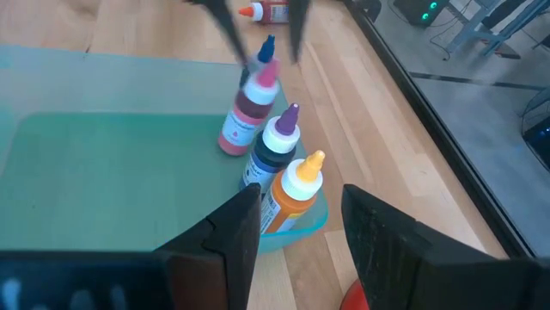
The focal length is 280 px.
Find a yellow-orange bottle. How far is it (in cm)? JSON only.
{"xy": [290, 195], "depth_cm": 20.0}
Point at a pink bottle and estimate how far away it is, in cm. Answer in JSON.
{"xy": [259, 91], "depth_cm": 24.0}
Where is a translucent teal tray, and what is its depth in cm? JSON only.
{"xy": [119, 172], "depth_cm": 25.8}
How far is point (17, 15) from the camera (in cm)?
33.2
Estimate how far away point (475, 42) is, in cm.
263.2
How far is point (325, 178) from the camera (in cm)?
32.8
